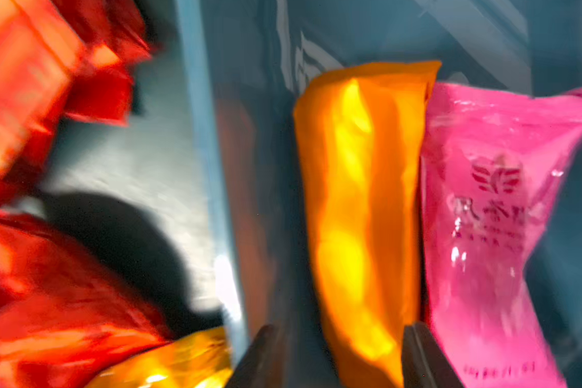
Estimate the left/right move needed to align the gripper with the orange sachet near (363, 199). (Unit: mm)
13 mm to the right

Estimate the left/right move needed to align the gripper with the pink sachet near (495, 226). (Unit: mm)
61 mm to the right

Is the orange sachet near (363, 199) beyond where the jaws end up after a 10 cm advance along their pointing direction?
no

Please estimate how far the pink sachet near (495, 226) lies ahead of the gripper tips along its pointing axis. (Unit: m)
approx. 0.040 m

